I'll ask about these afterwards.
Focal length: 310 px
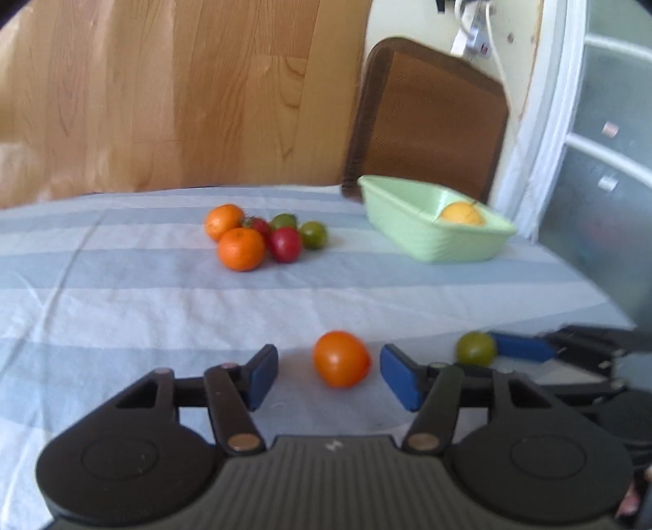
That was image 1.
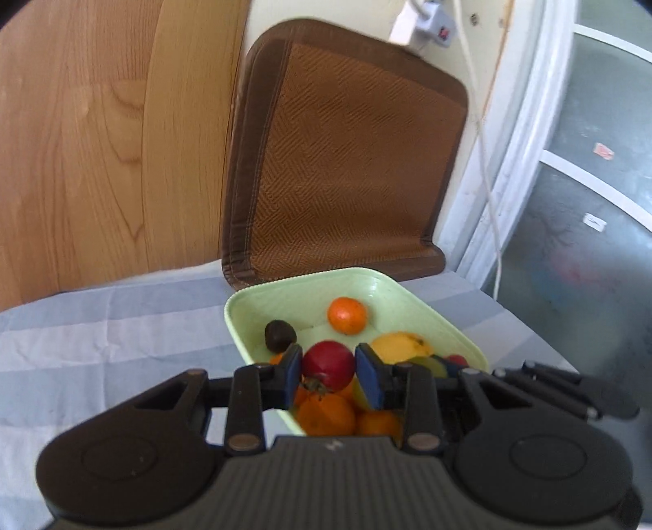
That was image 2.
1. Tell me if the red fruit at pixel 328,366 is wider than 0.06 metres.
no
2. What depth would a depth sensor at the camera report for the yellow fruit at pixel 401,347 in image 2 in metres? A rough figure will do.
0.21 metres
